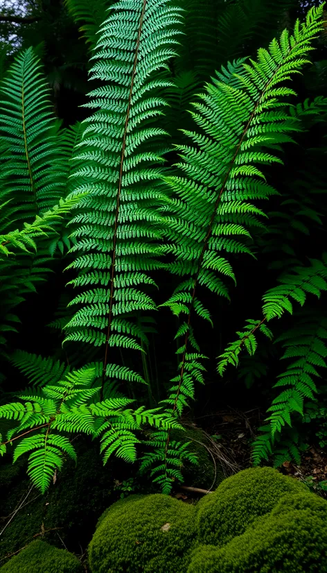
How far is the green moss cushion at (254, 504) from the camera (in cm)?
157.7
